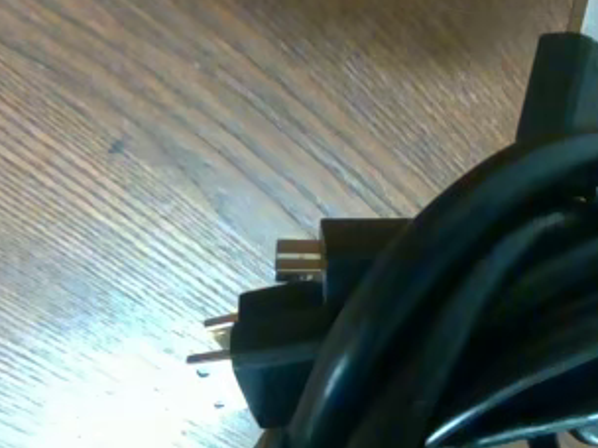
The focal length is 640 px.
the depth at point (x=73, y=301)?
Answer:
17.2 centimeters
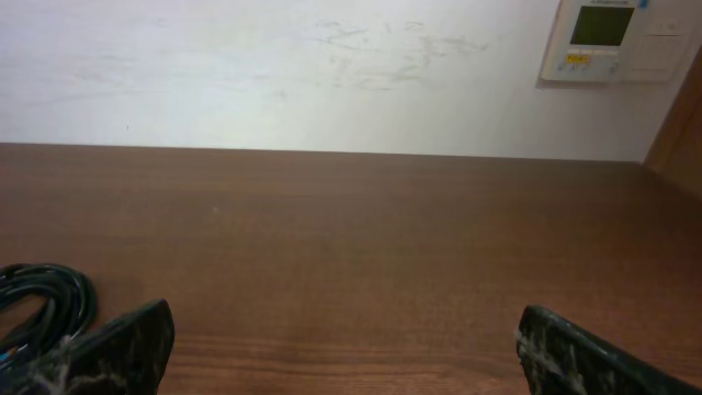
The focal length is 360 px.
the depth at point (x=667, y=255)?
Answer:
40.9 centimeters
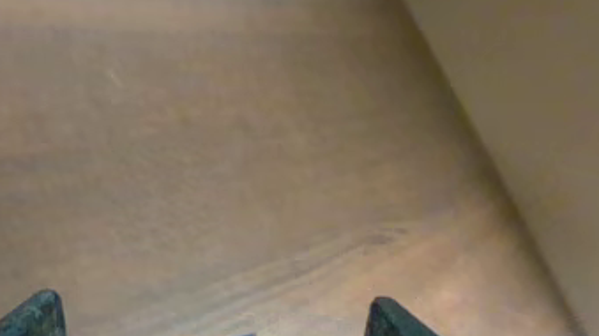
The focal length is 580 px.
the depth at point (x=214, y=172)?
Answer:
50.4 centimeters
